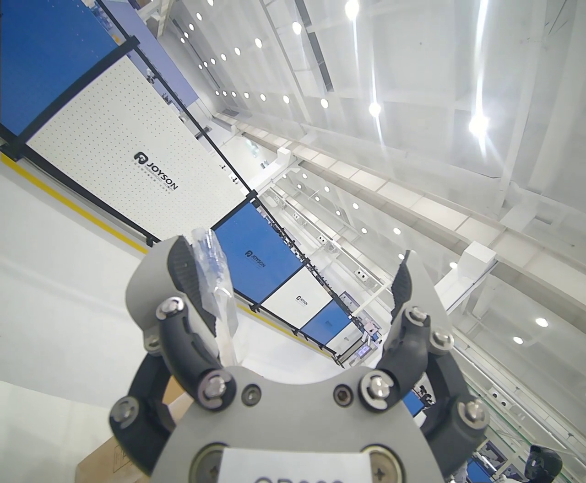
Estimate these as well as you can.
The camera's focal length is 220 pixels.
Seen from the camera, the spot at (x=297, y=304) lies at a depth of 3721 millimetres.
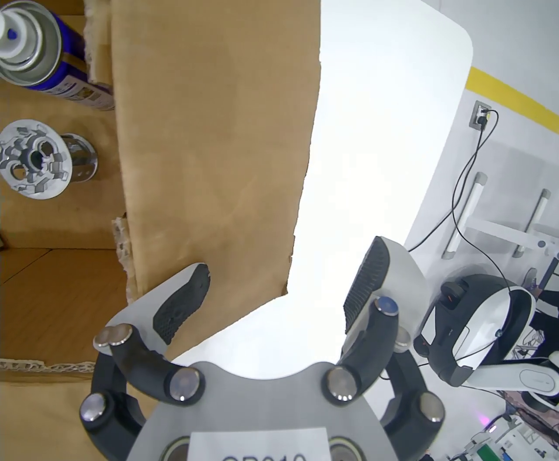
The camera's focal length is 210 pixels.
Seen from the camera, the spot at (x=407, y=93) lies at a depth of 243 millimetres.
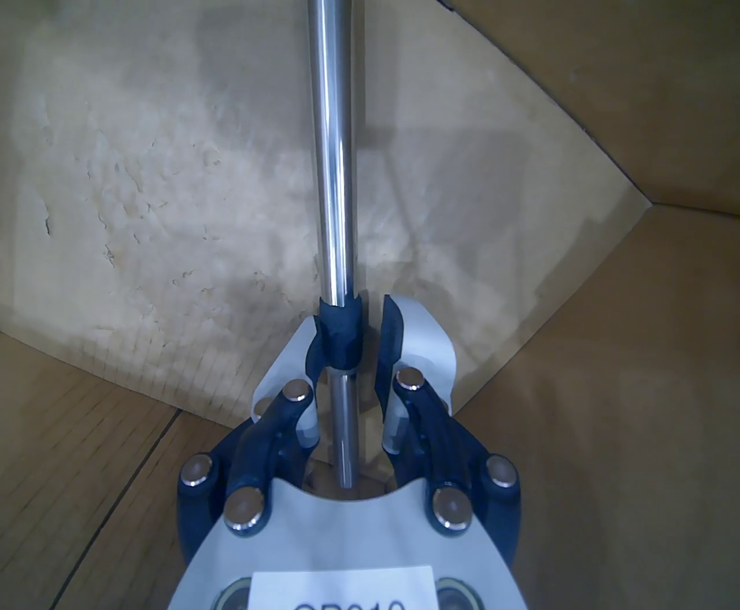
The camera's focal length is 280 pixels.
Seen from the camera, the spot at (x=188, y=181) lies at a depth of 171 millimetres.
